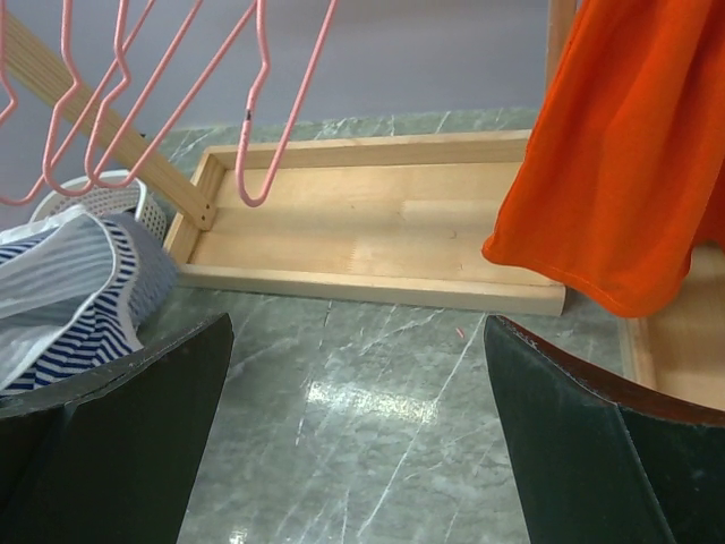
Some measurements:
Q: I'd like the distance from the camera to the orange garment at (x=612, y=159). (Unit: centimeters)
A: 26.0 centimeters
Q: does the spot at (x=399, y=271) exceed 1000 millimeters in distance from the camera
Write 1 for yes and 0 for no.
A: 0
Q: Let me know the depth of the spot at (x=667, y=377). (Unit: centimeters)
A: 45.0 centimeters
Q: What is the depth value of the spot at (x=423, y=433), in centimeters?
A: 50.2 centimeters
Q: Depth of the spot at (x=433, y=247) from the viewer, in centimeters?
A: 59.5 centimeters
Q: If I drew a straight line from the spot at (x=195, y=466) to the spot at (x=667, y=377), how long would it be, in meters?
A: 0.484 meters
